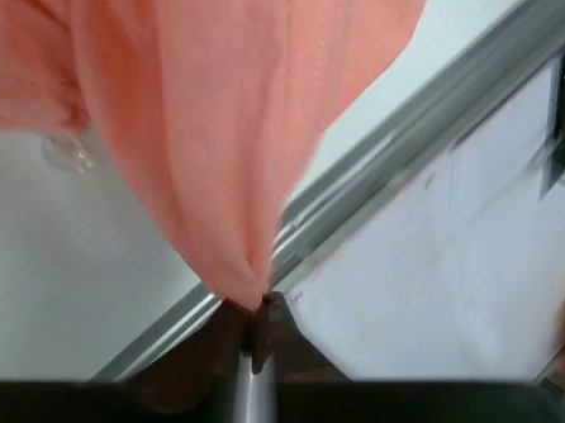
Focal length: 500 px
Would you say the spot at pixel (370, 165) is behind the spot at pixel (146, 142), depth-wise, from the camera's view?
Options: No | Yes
Yes
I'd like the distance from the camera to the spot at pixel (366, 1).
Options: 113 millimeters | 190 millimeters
190 millimeters
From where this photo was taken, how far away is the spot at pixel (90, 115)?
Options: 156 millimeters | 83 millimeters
156 millimeters
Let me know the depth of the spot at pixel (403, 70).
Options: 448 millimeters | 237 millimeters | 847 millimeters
237 millimeters
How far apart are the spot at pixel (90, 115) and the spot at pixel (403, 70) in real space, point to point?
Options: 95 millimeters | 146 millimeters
146 millimeters
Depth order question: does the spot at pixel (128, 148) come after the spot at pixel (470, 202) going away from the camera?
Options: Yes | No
No
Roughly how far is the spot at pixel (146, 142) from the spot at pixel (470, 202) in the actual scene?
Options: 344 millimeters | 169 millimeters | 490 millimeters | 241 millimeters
241 millimeters
